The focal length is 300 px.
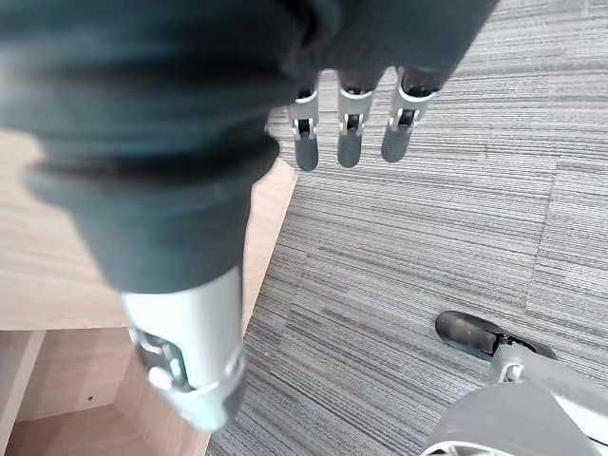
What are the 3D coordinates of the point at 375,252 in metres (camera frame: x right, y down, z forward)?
(0.187, 0.021, 0.651)

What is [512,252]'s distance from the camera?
0.534 m

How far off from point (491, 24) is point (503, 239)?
467 millimetres

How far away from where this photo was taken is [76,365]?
73.6 centimetres

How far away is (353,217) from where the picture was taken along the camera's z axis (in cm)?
69.7

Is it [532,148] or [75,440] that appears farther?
[75,440]

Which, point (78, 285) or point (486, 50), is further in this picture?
point (486, 50)

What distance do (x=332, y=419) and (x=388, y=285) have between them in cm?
29.7

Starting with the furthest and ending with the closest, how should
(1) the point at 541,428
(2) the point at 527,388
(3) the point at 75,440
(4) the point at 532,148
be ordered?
(3) the point at 75,440
(4) the point at 532,148
(2) the point at 527,388
(1) the point at 541,428

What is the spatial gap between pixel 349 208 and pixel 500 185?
294 millimetres

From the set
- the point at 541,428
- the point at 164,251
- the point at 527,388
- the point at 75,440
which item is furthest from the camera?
the point at 75,440

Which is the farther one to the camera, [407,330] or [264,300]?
[264,300]

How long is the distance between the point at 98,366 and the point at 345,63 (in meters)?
0.951

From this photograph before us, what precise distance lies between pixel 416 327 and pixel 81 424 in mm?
841

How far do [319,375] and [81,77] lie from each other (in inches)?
26.99

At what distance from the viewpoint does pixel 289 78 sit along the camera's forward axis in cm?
6.1

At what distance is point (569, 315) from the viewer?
47.4 cm

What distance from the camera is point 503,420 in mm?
167

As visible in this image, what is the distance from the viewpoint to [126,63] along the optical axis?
0.045m

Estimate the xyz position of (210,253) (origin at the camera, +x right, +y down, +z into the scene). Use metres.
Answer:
(-0.018, 0.002, 0.069)

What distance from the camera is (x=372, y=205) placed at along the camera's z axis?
68.3 centimetres

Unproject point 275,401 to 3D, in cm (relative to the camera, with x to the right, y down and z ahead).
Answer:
(-3.1, 36.2, 68.6)

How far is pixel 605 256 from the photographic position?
1.535 feet
